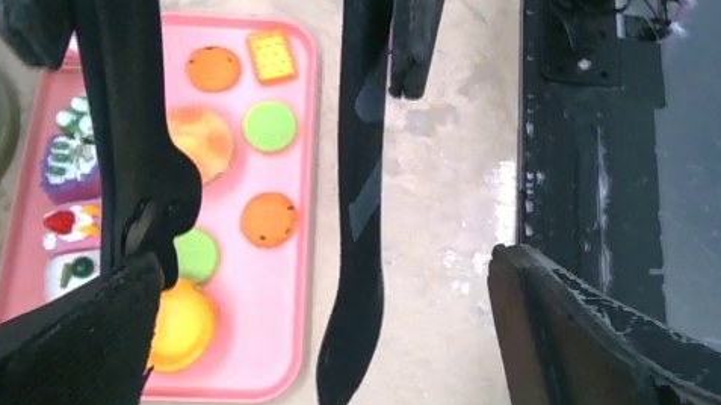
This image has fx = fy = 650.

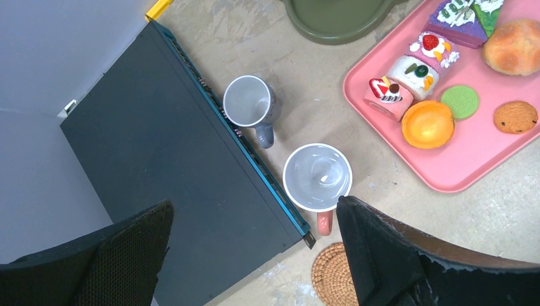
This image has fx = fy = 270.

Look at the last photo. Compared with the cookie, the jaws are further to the left in the image.
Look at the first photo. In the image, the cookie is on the left.
